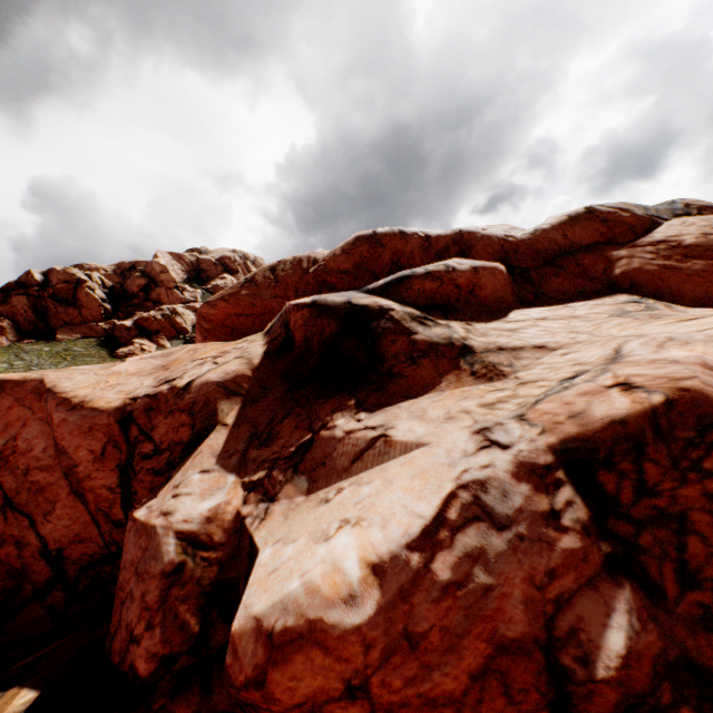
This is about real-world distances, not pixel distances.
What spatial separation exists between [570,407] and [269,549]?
7719mm

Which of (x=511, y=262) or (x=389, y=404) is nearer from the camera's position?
(x=389, y=404)

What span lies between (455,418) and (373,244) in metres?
13.7

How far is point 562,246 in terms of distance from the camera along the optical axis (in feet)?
65.0

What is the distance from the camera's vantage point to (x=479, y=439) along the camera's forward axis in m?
8.41

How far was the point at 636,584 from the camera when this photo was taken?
5531 mm

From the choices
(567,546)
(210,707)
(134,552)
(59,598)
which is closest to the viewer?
(567,546)

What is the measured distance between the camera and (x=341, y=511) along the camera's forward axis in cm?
818

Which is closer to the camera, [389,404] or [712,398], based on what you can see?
[712,398]

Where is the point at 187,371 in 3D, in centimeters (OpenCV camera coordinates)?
(-755, 67, 1595)

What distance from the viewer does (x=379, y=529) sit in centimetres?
670

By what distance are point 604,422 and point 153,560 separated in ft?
35.8

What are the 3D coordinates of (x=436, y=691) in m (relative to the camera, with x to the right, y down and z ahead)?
(1.20, 5.05, 5.38)

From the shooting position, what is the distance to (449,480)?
7.34 metres

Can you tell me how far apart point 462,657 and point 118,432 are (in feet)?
47.5

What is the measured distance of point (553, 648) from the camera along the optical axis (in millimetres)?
5348

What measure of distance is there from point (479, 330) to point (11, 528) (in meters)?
21.4

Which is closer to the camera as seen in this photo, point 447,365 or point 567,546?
point 567,546

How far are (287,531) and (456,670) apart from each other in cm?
479

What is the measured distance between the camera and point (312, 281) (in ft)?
72.3

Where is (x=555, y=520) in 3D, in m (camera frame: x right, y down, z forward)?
(3.47, 2.87, 6.23)

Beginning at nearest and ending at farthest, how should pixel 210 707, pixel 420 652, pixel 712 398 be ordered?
1. pixel 420 652
2. pixel 712 398
3. pixel 210 707

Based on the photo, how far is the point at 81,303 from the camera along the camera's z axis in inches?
2311
